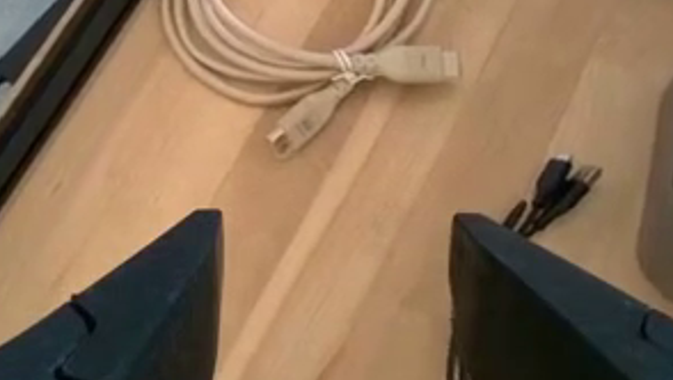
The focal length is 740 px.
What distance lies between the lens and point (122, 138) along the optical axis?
397 mm

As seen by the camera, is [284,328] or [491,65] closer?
[284,328]

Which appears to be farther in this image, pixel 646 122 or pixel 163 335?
pixel 646 122

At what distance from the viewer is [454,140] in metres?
0.395

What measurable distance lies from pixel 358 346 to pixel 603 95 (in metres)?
0.183

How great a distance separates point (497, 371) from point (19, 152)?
0.353 m

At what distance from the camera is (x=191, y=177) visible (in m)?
0.391

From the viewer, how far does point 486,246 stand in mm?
95

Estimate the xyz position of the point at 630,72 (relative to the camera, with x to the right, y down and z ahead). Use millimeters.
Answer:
(155, -63, 404)

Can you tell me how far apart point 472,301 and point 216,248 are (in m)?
0.034

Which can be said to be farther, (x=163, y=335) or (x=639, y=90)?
(x=639, y=90)

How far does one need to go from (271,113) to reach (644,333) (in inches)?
13.24

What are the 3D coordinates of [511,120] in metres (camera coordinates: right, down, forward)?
(0.091, -0.037, 0.397)

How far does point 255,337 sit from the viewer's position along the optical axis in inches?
14.53

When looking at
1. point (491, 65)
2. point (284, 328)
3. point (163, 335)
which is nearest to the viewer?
point (163, 335)

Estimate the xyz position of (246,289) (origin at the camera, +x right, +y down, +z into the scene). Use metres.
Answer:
(-0.046, 0.049, 0.375)

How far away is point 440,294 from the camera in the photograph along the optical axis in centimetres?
37.3

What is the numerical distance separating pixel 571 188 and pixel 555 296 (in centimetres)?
31.3

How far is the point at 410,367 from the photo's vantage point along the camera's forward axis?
36.4 centimetres

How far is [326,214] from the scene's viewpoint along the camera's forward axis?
1.262 feet

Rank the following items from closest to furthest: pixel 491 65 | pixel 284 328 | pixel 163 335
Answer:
pixel 163 335
pixel 284 328
pixel 491 65

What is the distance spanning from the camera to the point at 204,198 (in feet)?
1.272

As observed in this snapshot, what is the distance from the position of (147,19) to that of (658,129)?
28.2cm
